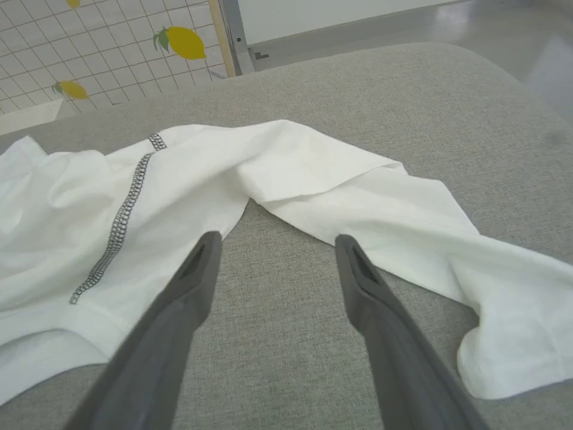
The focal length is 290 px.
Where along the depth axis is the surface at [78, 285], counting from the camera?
176 mm
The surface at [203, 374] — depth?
163 mm
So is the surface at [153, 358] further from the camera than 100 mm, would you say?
no
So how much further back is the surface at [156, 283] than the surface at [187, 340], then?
107 mm
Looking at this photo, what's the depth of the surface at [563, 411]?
156 mm
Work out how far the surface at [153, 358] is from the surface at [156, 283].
132 mm
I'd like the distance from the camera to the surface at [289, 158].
218 mm
